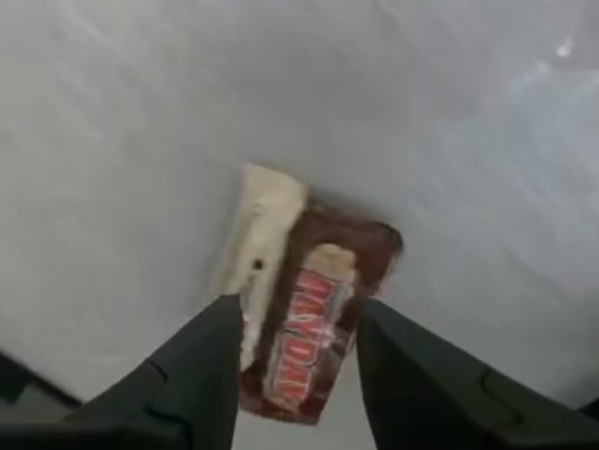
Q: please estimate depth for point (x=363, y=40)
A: 6.5 inches
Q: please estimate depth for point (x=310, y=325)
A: 7.6 inches
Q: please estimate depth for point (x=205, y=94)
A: 6.9 inches
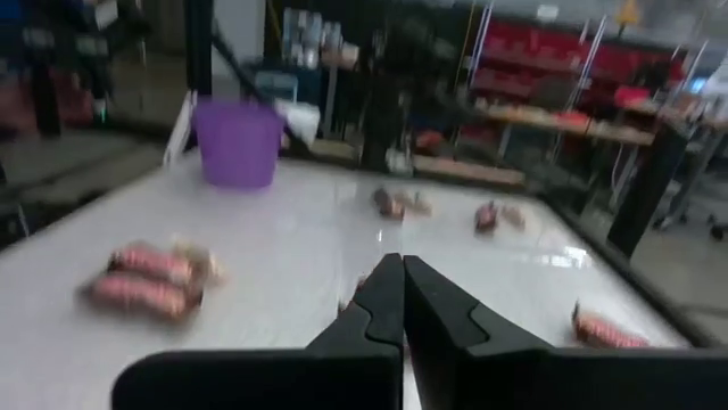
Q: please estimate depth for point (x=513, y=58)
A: 134.0 inches
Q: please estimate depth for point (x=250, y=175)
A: 22.5 inches
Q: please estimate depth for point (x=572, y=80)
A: 132.6 inches
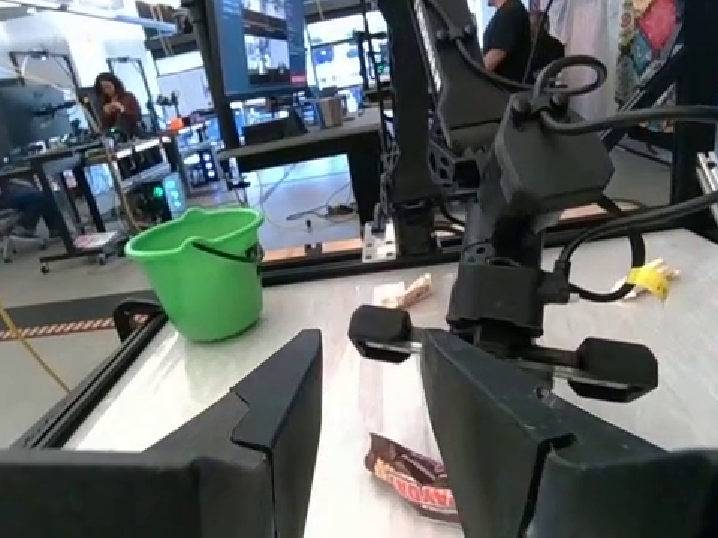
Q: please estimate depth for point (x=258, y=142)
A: 50.6 inches
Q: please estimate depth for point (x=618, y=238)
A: 26.2 inches
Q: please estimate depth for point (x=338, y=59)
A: 152.0 inches
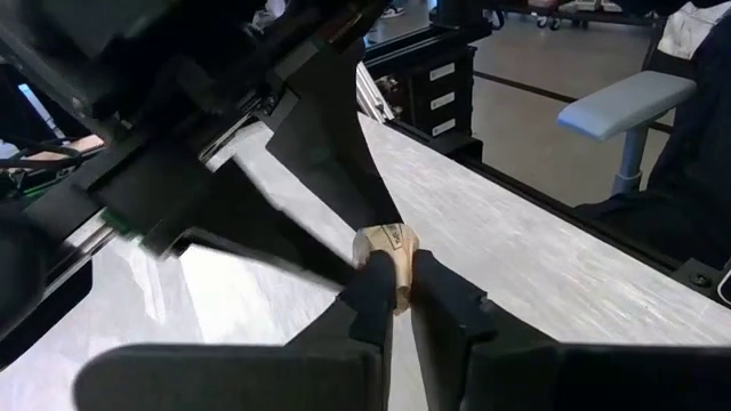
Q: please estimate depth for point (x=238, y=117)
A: 4.9 inches
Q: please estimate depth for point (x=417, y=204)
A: 10.1 inches
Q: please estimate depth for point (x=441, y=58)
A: 19.5 inches
